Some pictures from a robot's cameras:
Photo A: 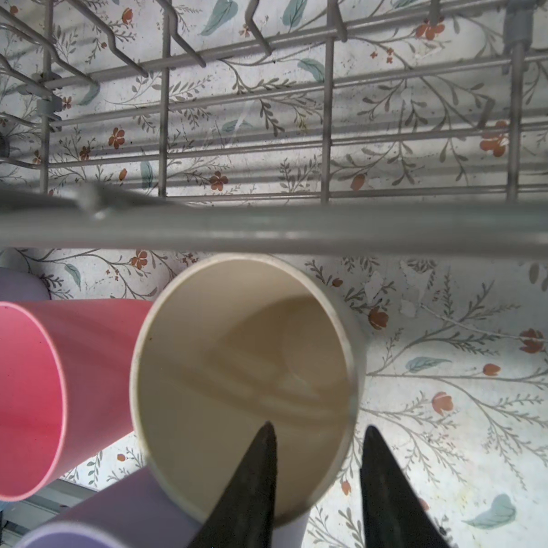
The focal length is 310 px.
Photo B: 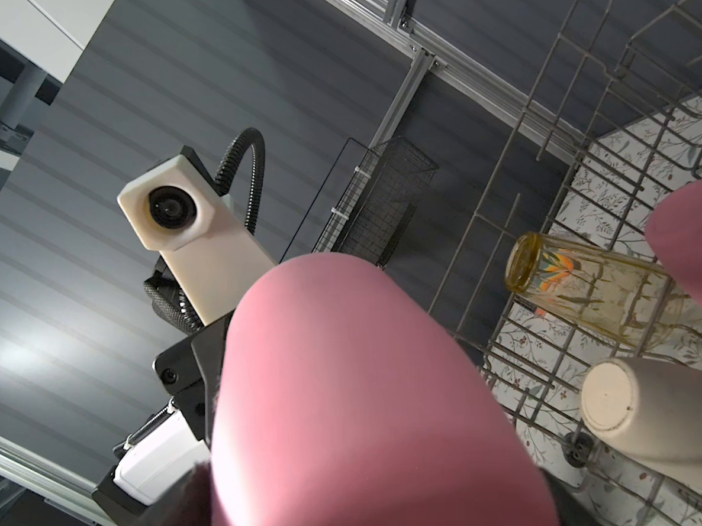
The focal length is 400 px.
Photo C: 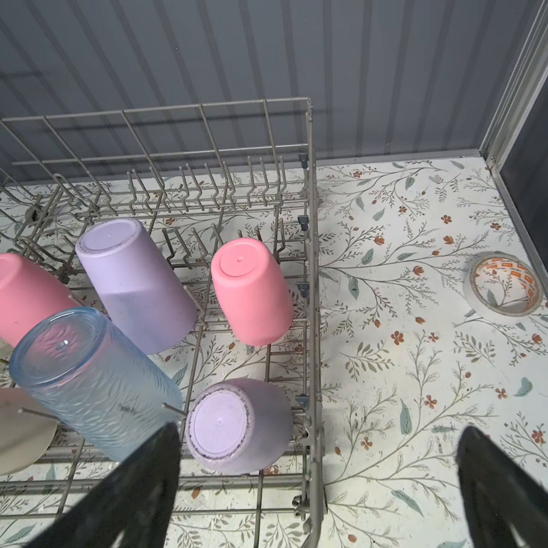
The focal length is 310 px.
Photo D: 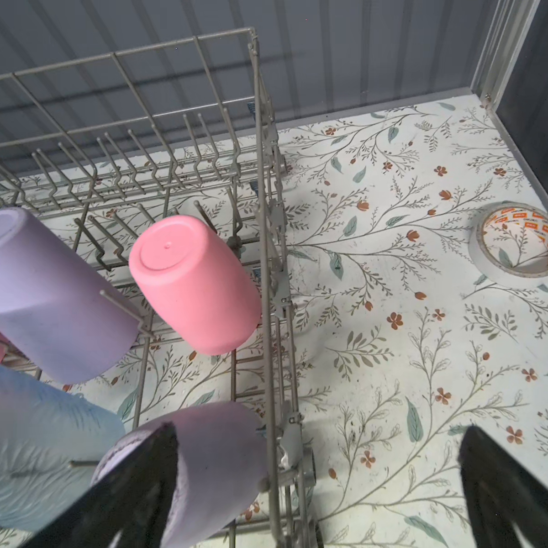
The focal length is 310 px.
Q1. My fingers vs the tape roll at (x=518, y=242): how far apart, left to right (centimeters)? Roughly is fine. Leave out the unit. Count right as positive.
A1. 23

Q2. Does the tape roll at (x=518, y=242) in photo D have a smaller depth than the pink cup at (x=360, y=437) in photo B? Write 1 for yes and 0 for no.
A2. 0

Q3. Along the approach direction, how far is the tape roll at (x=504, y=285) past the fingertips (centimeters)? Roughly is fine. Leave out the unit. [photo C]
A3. 31

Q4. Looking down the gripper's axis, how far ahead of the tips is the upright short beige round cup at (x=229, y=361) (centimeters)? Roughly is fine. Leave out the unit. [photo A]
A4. 5

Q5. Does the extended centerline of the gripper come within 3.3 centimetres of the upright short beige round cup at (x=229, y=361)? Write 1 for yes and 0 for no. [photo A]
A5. 0

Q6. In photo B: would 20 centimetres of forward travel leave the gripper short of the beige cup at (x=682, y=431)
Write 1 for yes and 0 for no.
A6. 0

